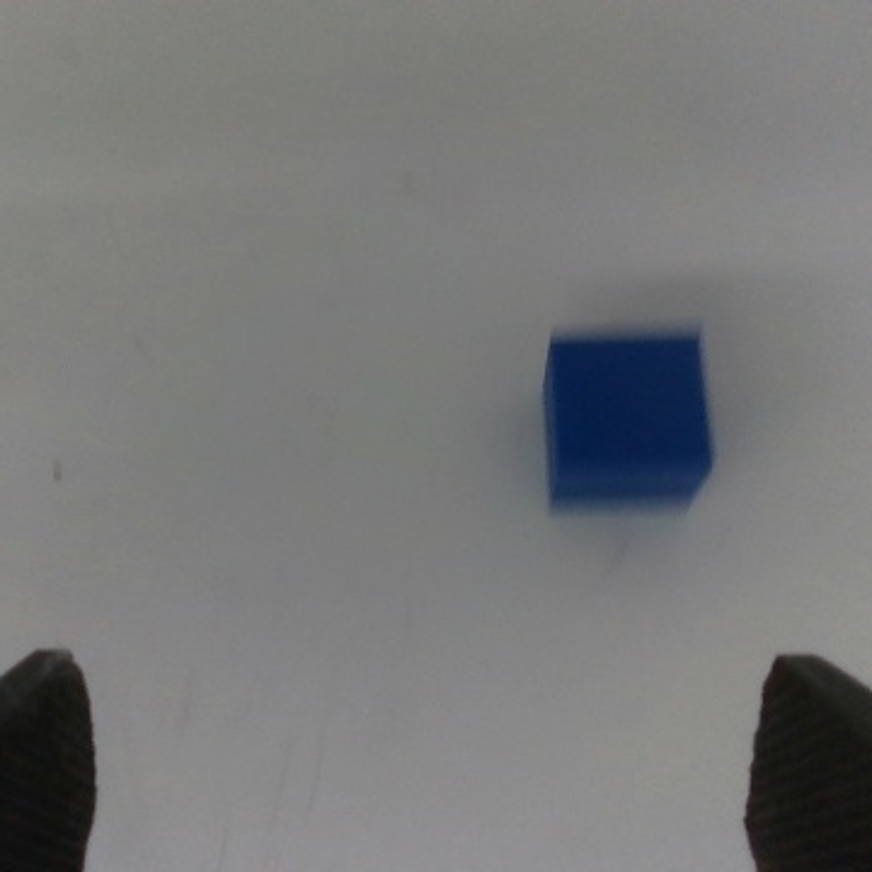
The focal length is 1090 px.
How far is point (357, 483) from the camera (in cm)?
41.9
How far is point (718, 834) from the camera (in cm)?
36.2
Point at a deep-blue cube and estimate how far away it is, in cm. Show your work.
Location: (626, 415)
Edge pixels: (628, 335), (628, 502)
Span in the image = 502 - 335 = 167 px
True span ≈ 5.9 cm
Distance = focal length × true span / span in the image = 1090 × 5.9 / 167 = 38.5 cm
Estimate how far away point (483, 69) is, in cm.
48.4
